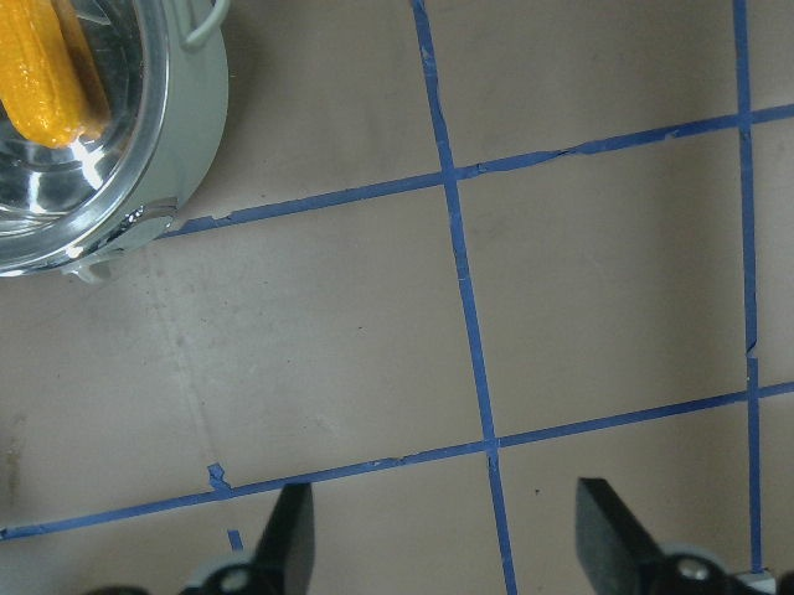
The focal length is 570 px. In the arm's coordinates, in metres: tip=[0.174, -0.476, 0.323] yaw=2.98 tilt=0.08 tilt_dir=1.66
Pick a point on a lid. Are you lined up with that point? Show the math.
Lid: pixel (58, 192)
Spot straight below the gripper: (407, 302)
Gap right in the picture ≈ -0.237 m
Gap up in the picture ≈ 0.093 m
Picture right, in the arm's axes = (cos(yaw), sin(yaw)) = (cos(2.98), sin(2.98)) = (-0.987, 0.161)
Picture up, in the arm's axes = (-sin(yaw), cos(yaw)) = (-0.161, -0.987)
Move = gap right · picture right + gap up · picture up = -0.237 · (-0.987, 0.161) + 0.093 · (-0.161, -0.987) = (0.219, -0.130) m
Goal = tip + move = (0.174, -0.476) + (0.219, -0.130) = (0.393, -0.606) m
Length of the move = √(0.219² + (-0.130)²) = 0.255 m
Lined up (within 0.02 m)? 0.255 ≥ 0.02, so no
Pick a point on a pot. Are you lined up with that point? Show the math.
Pot: pixel (158, 164)
Spot straight below the gripper: (407, 302)
Gap right in the picture ≈ -0.145 m
Gap up in the picture ≈ 0.107 m
Picture right, in the arm's axes = (cos(yaw), sin(yaw)) = (cos(2.98), sin(2.98)) = (-0.987, 0.161)
Picture up, in the arm's axes = (-sin(yaw), cos(yaw)) = (-0.161, -0.987)
Move = gap right · picture right + gap up · picture up = -0.145 · (-0.987, 0.161) + 0.107 · (-0.161, -0.987) = (0.126, -0.129) m
Goal = tip + move = (0.174, -0.476) + (0.126, -0.129) = (0.300, -0.605) m
Length of the move = √(0.126² + (-0.129)²) = 0.180 m
Lined up (within 0.02 m)? 0.180 ≥ 0.02, so no
